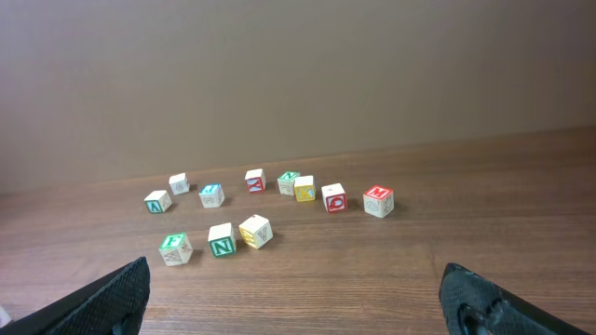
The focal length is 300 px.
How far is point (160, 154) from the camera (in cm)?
68.9
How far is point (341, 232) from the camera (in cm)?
40.6
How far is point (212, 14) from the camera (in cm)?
54.3
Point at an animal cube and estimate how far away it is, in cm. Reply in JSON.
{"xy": [255, 227], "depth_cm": 39.9}
